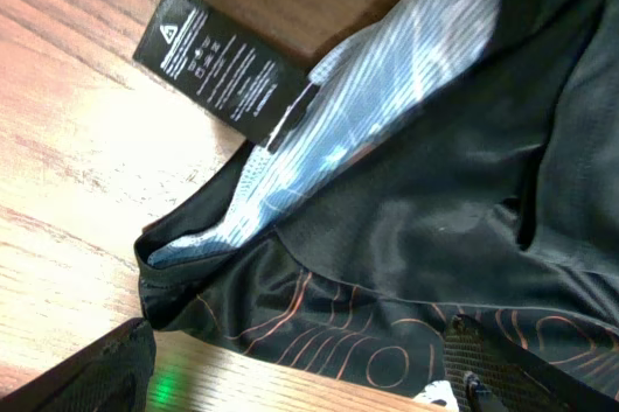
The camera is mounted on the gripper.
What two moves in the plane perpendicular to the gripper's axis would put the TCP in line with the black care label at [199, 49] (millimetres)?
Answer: 34 mm left; 62 mm up
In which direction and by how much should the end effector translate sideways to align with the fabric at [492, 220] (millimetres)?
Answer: 87 mm right
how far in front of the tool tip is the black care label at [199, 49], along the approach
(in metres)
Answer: 0.069 m
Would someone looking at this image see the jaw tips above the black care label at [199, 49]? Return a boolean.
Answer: false
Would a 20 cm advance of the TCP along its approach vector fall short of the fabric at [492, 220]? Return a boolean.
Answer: false
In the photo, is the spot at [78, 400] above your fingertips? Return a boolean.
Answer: false
